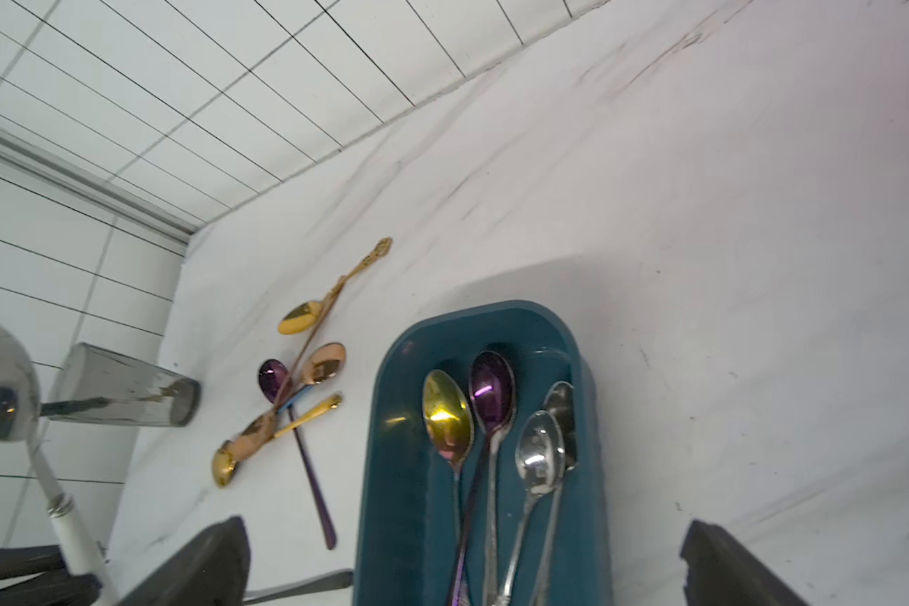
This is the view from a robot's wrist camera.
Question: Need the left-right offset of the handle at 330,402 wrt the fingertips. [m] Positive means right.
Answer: -0.135

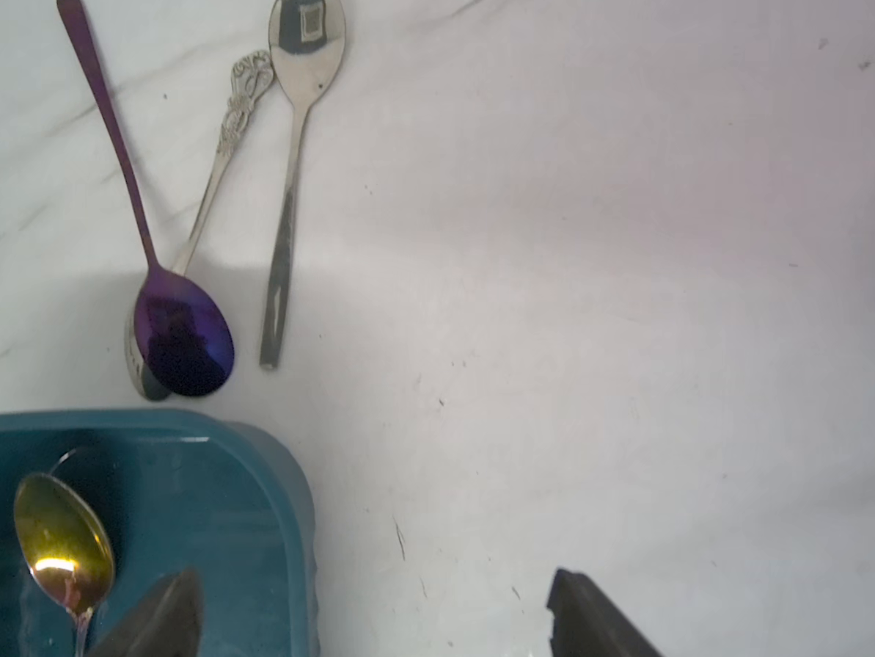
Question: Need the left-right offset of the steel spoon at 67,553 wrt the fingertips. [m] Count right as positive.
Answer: -0.129

